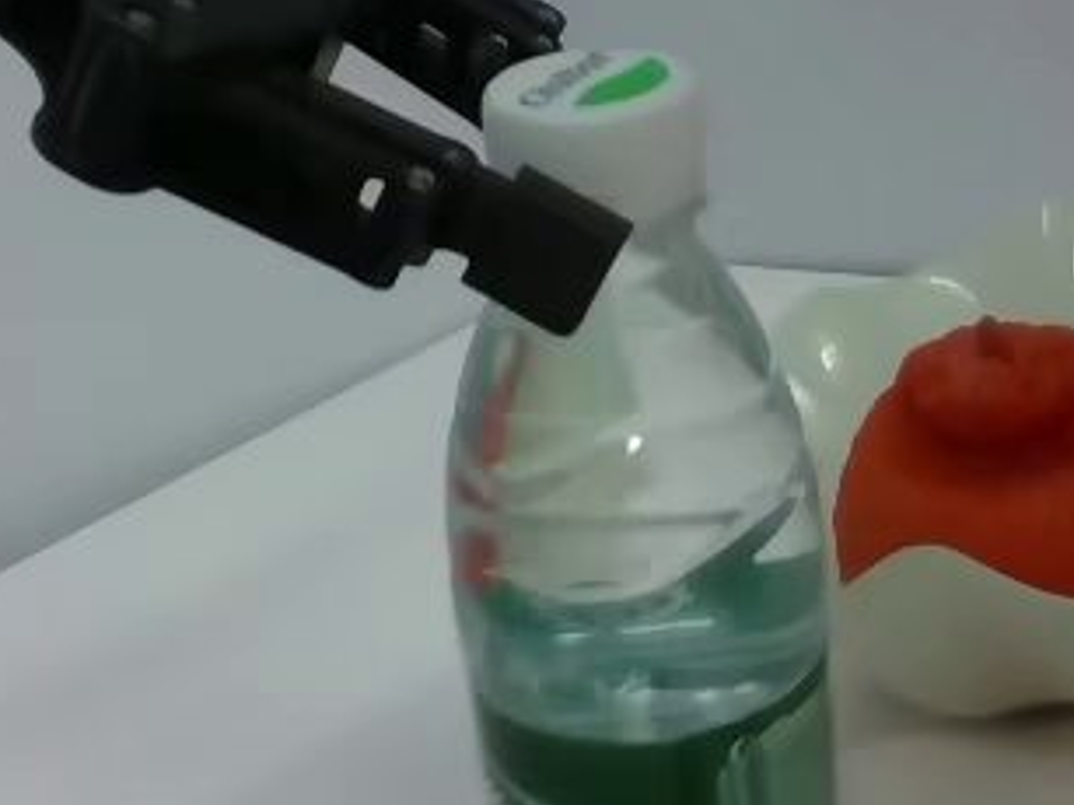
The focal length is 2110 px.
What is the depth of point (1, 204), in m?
0.82
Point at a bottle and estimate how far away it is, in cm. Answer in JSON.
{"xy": [648, 726], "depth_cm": 33.5}
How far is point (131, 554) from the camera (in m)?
0.78
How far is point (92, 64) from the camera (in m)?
0.29
